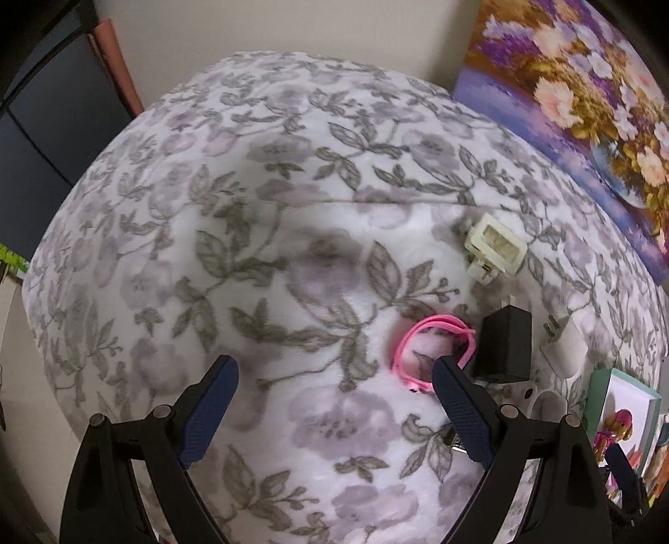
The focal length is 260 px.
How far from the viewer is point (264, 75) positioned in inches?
12.09

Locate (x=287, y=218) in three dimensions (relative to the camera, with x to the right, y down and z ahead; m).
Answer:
(-0.038, -0.058, 0.207)

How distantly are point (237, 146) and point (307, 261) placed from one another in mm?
172

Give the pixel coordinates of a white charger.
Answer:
(565, 339)

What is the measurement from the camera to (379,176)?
225mm

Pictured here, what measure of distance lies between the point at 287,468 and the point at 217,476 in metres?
0.058

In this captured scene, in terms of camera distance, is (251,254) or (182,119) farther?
(182,119)

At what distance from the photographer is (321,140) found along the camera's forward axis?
243 mm

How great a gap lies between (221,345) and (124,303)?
0.119m

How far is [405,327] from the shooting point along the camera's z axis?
0.180 m

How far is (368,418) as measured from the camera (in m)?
0.160

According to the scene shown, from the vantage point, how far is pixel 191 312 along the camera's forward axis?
18.3 cm

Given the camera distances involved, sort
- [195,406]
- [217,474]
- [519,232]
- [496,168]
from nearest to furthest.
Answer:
[195,406], [217,474], [519,232], [496,168]

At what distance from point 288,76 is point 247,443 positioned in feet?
1.539

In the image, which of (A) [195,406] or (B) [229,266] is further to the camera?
(B) [229,266]

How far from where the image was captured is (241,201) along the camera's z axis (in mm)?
214

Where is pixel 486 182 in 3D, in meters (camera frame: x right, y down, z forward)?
(0.168, -0.114, 0.227)

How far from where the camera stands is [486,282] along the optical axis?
7.42 inches

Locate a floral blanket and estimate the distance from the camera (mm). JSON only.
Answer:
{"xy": [251, 209], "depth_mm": 210}

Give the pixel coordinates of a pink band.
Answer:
(435, 347)

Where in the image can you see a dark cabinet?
(42, 147)

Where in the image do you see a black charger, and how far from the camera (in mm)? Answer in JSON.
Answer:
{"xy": [506, 347], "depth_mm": 137}
